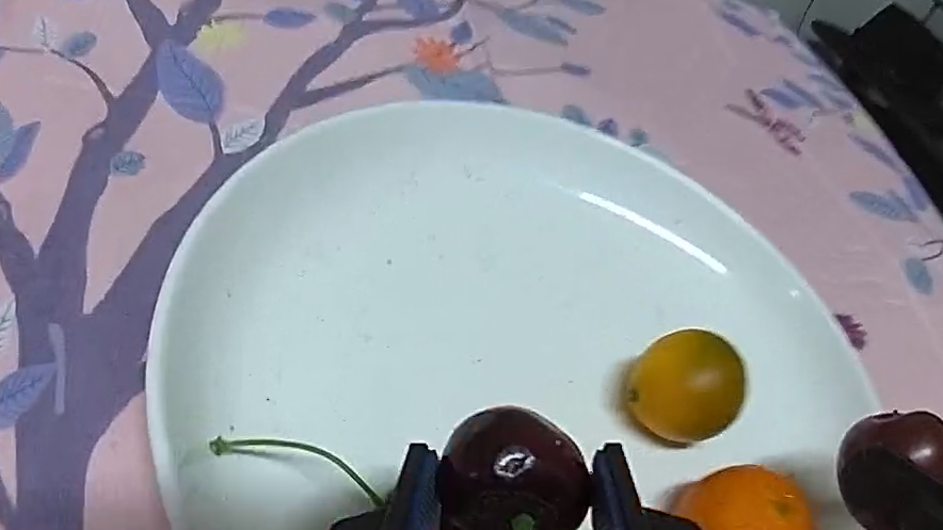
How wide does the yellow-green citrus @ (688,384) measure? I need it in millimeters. ~41 millimeters.
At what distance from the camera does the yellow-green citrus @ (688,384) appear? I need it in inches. ~8.0 inches.
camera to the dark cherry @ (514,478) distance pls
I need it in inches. ~4.4 inches.
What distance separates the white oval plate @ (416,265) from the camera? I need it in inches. ~9.0 inches.
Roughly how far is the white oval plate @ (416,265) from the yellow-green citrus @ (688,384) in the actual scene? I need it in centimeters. ~10.1 centimeters.
